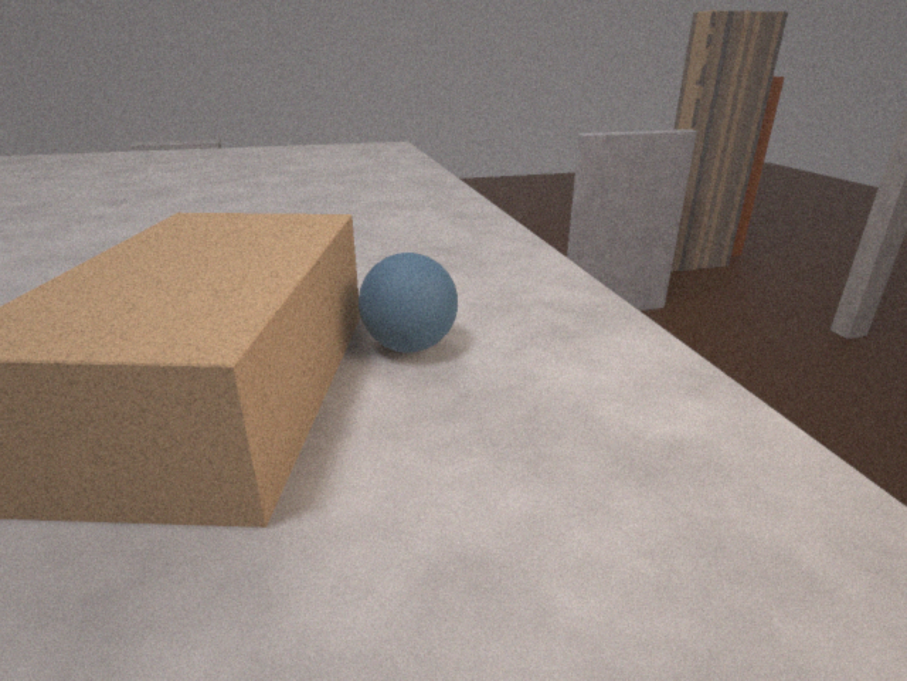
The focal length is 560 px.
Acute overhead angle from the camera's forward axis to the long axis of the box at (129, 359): 2 deg
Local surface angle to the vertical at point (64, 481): 0 deg
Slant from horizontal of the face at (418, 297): 62 deg
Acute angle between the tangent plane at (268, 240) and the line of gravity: 90 deg
